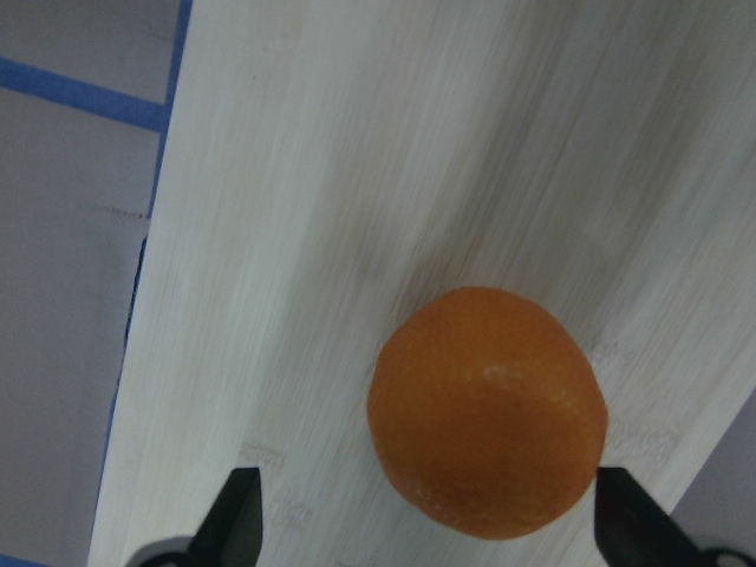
What's the actual width across the orange located at 483,412? Use a full sentence.
The true width of the orange located at 483,412 is 6.8 cm.
Tell me how far into the scene the orange located at 483,412 sits, measured from the camera. Use a full sentence.
In this image, the depth of the orange located at 483,412 is roughly 14.3 cm.
